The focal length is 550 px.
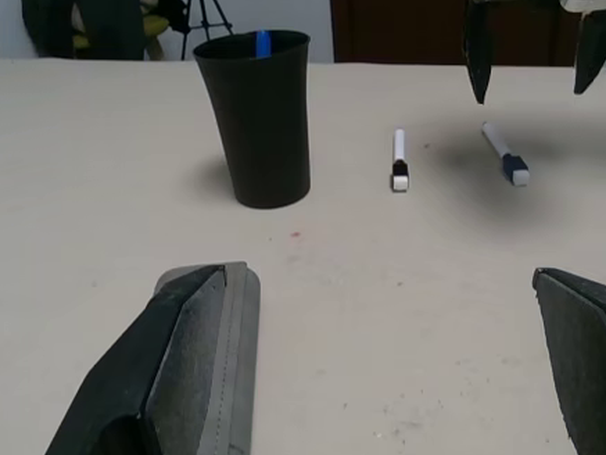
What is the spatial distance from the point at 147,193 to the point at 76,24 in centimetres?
138.1

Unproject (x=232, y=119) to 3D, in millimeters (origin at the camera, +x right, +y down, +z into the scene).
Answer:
(-48, -75, 377)

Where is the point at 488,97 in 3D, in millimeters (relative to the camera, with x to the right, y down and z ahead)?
(197, -138, 567)

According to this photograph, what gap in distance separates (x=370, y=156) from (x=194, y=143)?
18.0 centimetres

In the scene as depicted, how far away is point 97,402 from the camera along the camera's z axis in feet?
0.25

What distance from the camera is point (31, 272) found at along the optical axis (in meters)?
0.38

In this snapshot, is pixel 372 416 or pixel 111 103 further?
pixel 111 103

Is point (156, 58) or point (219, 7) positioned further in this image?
point (219, 7)

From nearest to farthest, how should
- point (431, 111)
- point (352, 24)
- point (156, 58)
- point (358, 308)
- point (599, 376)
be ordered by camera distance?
1. point (599, 376)
2. point (358, 308)
3. point (431, 111)
4. point (156, 58)
5. point (352, 24)

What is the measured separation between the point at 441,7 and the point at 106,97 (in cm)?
158.5

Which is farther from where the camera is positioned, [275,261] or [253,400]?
[275,261]

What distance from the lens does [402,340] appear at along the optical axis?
0.28 m

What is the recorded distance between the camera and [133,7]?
1.62m

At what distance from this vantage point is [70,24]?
163.6cm

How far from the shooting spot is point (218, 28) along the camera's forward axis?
2.29 metres

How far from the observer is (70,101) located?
715 mm

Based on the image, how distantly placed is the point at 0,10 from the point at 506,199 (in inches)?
70.23

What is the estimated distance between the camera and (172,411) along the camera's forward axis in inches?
3.34

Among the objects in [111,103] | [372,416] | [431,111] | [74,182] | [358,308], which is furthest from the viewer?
[111,103]

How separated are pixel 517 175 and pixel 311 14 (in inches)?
75.62

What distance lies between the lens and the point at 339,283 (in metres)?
0.33

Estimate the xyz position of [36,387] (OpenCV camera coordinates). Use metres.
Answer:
(-0.136, 0.082, 0.283)

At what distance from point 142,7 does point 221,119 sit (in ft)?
4.91
